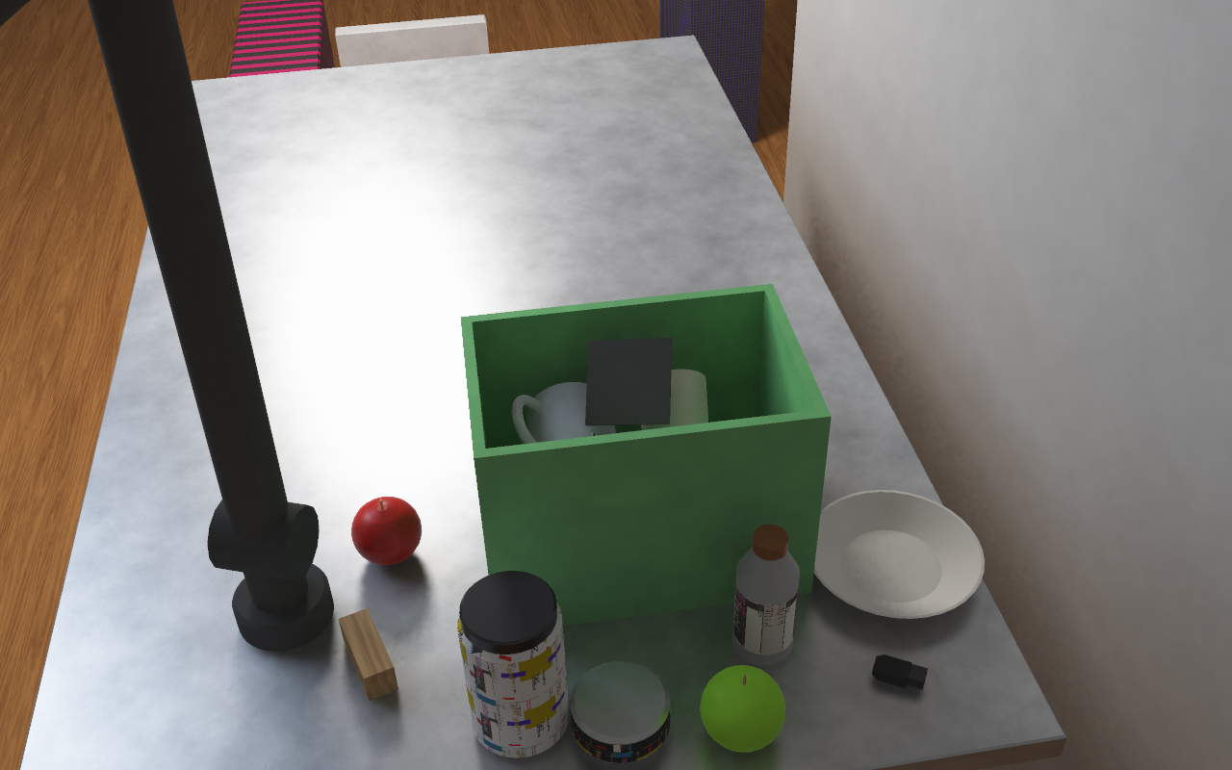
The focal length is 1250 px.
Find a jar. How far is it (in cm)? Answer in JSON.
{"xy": [514, 663], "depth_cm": 97.1}
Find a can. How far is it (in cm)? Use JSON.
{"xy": [620, 712], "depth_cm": 104.6}
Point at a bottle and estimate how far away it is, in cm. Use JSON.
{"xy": [765, 599], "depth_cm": 106.9}
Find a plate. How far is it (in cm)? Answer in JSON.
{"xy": [897, 554], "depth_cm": 122.0}
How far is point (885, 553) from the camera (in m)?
1.221
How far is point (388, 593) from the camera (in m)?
1.201
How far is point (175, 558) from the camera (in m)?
1.243
